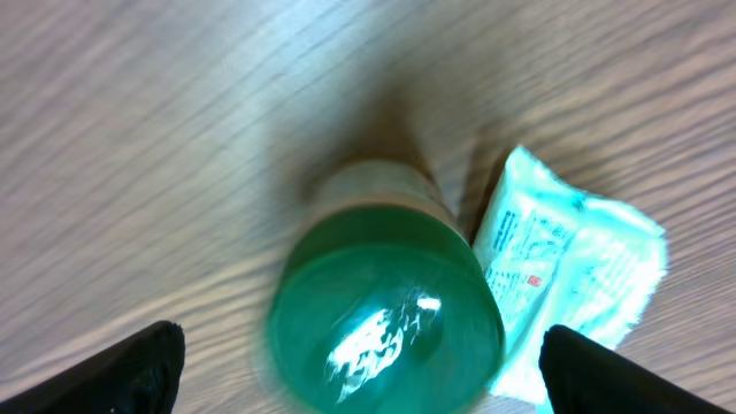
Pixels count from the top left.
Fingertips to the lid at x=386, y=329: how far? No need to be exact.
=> Measured at the fingertips, my distance to the lid at x=386, y=329 is 1 cm.
